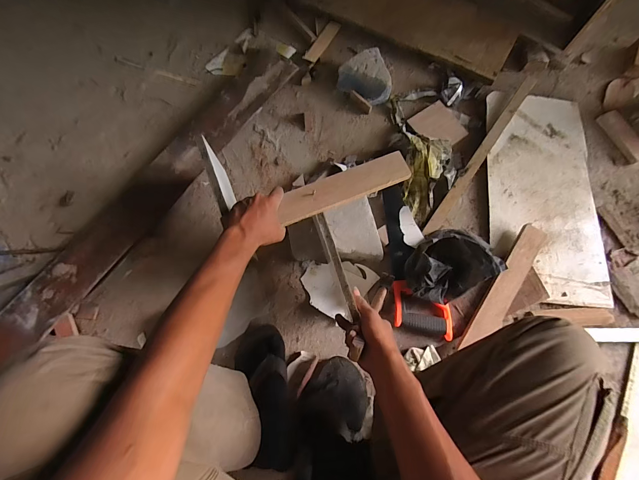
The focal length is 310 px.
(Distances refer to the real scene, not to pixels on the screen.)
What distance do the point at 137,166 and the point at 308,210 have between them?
57.8 cm

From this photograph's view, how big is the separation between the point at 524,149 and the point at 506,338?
57.1cm

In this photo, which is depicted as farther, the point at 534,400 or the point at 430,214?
the point at 430,214

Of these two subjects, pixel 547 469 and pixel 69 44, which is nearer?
pixel 547 469

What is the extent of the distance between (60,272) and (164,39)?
0.723 metres

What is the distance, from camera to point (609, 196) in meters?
0.769

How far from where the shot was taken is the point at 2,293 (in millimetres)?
713

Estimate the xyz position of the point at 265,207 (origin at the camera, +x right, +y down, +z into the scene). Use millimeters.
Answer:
(-87, -53, 498)

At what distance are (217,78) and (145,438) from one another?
88.4 centimetres

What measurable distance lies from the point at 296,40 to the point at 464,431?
1013 millimetres

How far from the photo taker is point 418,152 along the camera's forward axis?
2.419ft

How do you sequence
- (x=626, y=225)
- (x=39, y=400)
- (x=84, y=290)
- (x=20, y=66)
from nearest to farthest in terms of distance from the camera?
(x=39, y=400) → (x=84, y=290) → (x=626, y=225) → (x=20, y=66)

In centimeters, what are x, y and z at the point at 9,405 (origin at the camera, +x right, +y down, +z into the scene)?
(-23.2, 12.3, 23.0)

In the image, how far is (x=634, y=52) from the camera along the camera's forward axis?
33.34 inches

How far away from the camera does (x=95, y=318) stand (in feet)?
2.316

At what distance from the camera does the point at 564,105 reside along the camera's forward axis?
0.806 metres

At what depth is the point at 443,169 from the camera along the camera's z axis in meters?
0.746

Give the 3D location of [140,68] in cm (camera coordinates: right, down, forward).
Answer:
(-53.0, -50.5, 90.4)

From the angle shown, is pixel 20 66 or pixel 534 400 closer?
pixel 534 400

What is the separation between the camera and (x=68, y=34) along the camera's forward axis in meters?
0.930

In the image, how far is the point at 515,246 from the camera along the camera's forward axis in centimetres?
69.9

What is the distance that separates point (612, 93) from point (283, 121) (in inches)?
35.85

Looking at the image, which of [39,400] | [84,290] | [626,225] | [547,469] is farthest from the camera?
[626,225]
